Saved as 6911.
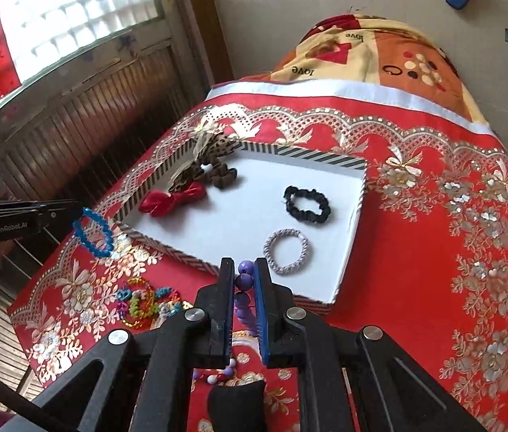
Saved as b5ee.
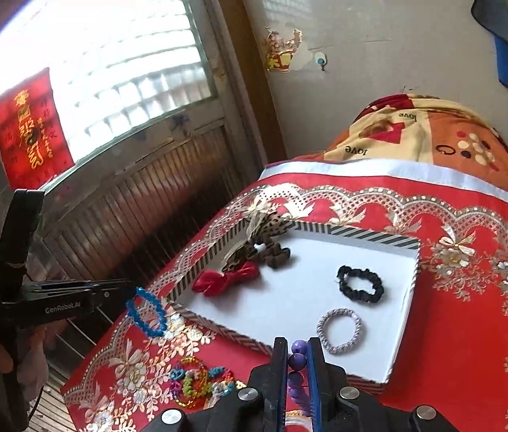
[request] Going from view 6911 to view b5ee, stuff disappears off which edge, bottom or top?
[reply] bottom
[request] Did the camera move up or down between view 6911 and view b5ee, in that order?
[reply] up
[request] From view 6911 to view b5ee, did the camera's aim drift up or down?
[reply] up
